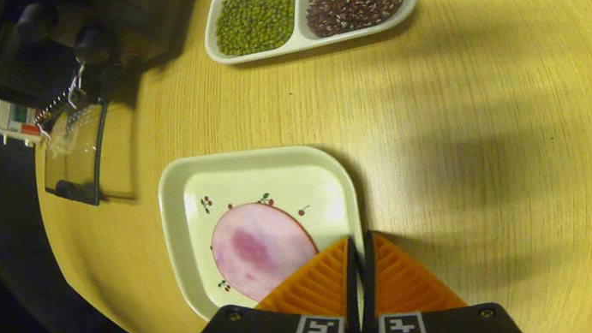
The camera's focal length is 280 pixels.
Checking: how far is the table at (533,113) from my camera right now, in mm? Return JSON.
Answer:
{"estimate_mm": 106}
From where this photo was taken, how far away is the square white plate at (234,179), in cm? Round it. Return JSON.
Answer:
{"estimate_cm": 18}
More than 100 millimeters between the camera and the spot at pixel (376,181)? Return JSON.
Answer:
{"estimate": true}
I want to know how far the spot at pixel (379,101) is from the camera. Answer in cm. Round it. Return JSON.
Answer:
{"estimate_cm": 15}
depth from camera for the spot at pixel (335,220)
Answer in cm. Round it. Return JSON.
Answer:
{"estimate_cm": 15}
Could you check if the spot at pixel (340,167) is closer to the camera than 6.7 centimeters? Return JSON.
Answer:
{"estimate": false}
